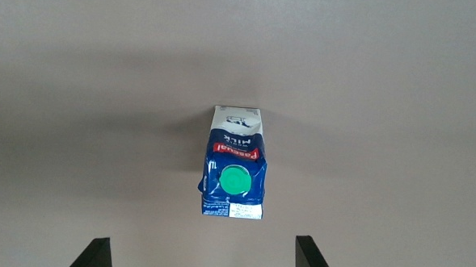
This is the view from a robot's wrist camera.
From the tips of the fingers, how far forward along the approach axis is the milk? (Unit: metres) 0.184 metres
